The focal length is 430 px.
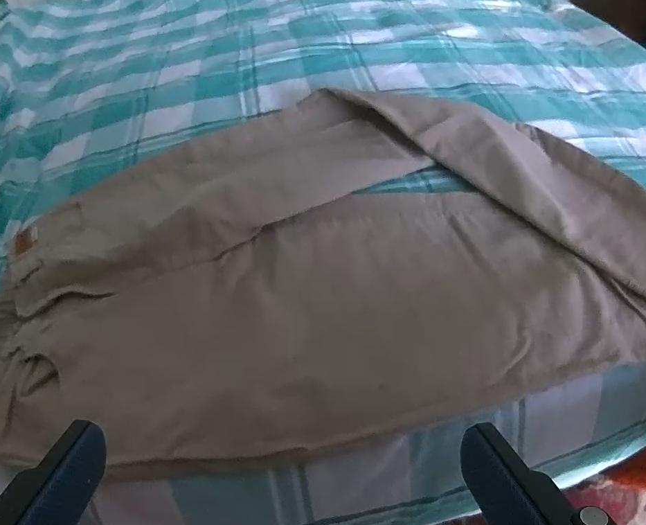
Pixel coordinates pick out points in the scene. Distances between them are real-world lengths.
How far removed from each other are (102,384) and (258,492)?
15.1 cm

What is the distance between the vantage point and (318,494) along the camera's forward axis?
0.27m

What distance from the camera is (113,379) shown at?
30.0 centimetres

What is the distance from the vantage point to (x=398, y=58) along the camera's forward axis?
0.63 metres

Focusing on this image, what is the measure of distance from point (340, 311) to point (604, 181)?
34.7cm

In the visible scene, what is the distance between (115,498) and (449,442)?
0.26 meters

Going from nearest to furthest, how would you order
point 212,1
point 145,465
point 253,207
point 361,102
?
point 145,465, point 253,207, point 361,102, point 212,1

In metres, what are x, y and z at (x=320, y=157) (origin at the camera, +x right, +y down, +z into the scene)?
(-0.001, -0.115, 0.457)

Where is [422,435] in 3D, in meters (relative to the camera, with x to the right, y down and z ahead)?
(0.072, 0.119, 0.276)

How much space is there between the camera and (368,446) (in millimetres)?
270

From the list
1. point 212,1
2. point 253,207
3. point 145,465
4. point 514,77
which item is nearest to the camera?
point 145,465

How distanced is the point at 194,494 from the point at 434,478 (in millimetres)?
178

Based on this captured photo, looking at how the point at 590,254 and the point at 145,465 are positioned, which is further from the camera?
the point at 590,254

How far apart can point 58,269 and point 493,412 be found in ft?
1.39

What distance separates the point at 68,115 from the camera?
636 mm

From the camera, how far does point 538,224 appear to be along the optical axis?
0.37 metres

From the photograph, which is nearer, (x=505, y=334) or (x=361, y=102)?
(x=505, y=334)

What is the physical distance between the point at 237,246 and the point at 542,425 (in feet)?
1.04

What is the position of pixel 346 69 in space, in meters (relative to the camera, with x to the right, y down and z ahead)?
(0.041, -0.298, 0.612)

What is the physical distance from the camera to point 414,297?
34.4 cm

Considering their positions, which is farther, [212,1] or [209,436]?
[212,1]

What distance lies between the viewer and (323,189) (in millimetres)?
433

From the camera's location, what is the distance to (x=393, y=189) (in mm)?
441
